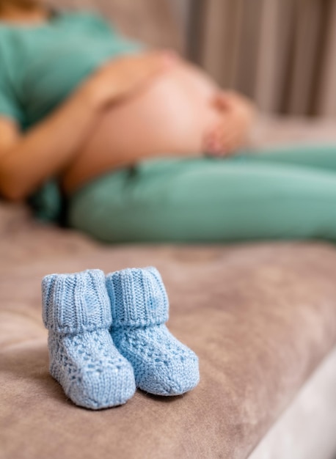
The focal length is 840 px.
The ribbed bootie cuff located at 75,302: how wide? [inches]
Answer:
1.8 in
The pair of blue booties: how wide? [inches]
Answer:
4.1 in
Please estimate how far the ribbed bootie cuff located at 75,302 lies from the pair of blue booties located at 114,337. [inches]
Answer:
1.9 in
